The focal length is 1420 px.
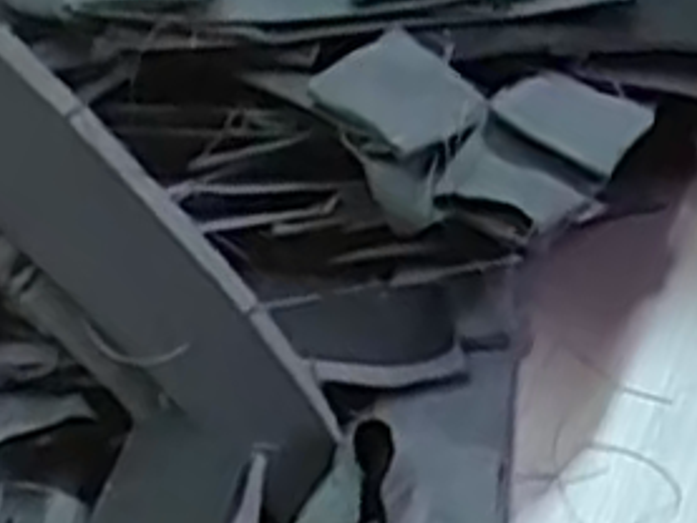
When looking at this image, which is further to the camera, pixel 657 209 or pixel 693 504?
pixel 657 209

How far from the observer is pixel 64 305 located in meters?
0.424

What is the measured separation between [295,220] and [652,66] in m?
0.139

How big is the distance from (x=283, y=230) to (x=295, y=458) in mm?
84

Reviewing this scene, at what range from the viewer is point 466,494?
0.447 meters

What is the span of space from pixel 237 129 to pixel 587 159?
0.433 feet

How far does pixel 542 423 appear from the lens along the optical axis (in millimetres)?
480

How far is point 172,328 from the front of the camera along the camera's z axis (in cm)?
43.3

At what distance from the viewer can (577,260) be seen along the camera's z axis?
0.514 meters

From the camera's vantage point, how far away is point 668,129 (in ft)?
1.751

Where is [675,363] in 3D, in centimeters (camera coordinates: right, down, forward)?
(11.6, 3.7, 49.9)

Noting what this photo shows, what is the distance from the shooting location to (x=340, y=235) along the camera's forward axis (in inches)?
19.88

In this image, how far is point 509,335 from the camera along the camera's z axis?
48.9 centimetres

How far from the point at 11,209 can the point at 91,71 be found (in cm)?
10.7

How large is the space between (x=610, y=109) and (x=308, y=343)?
13.6cm

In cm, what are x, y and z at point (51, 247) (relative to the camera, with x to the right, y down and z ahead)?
(-8.5, -0.4, 42.3)

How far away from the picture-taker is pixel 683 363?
0.499 m

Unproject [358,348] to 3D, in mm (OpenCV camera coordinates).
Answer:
(4, 29, 480)

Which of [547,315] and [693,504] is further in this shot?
[547,315]

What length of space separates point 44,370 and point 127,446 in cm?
4.3

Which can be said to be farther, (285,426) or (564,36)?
(564,36)
